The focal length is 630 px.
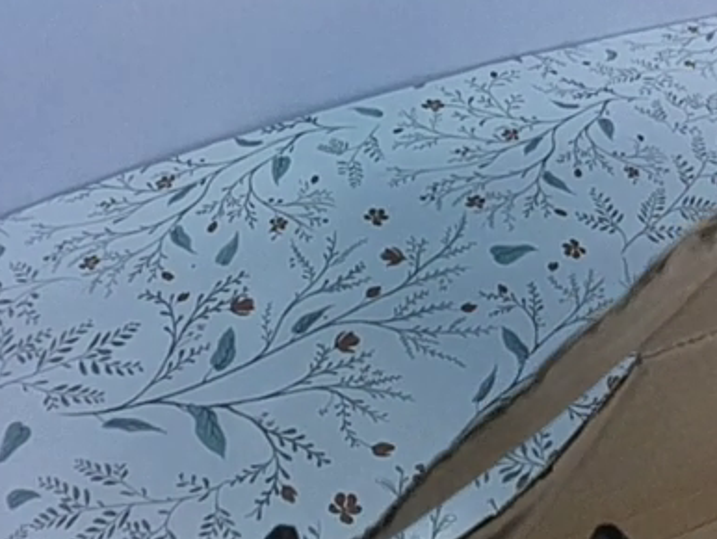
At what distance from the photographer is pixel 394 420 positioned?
35.1 centimetres

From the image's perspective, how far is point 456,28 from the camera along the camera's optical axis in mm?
541

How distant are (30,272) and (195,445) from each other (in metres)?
0.20

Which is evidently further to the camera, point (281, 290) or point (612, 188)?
point (612, 188)

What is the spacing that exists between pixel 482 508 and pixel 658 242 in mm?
241

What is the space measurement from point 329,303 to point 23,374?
0.695 ft

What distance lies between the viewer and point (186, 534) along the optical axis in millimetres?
313

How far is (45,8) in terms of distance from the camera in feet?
1.26

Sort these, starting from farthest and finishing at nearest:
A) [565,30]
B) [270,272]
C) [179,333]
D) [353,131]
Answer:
[565,30]
[353,131]
[270,272]
[179,333]

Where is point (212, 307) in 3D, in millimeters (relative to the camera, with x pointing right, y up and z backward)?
(-96, -25, -409)

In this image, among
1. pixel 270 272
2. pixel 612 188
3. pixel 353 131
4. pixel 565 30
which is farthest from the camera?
pixel 565 30

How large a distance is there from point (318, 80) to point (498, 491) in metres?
0.36

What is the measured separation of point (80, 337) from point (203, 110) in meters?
0.21

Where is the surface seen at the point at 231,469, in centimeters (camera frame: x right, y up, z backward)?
(-7.2, -11.0, -33.7)

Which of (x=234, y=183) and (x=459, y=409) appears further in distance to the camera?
(x=234, y=183)

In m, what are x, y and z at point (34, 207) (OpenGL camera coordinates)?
(-0.270, 0.047, -0.481)

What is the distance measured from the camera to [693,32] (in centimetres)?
63.3

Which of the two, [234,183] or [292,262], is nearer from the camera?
[292,262]

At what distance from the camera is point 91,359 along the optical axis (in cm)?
38.6

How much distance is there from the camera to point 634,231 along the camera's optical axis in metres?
0.43

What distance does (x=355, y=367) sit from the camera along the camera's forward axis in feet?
1.24

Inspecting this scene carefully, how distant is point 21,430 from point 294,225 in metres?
0.23

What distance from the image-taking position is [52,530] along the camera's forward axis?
12.32 inches
